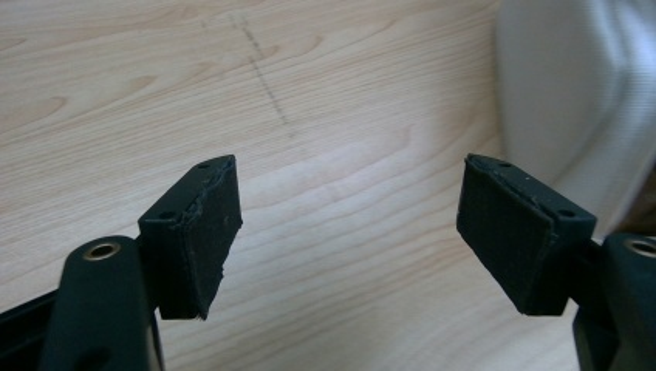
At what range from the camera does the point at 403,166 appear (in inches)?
7.66

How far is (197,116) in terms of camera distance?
19.9 cm

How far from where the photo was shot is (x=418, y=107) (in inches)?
8.59

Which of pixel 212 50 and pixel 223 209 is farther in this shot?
pixel 212 50

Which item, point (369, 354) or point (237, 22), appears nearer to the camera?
point (369, 354)

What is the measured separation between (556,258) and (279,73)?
0.193 m

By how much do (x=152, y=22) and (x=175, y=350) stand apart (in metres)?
0.218

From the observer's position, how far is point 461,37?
26.0 centimetres

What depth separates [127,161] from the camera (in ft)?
0.593

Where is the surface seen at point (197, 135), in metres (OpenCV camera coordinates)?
(-0.075, -0.029, 0.193)

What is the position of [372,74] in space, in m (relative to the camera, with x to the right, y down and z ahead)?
(0.030, -0.076, 0.230)

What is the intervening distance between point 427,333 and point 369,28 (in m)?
0.214

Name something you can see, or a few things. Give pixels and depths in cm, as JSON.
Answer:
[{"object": "case", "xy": [576, 101], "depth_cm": 12.8}]

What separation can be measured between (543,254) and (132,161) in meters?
0.190

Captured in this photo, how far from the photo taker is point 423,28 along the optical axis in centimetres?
26.1

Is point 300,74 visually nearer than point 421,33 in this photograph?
Yes

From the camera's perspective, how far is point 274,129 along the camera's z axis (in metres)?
0.200

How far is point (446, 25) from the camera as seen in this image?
266 millimetres
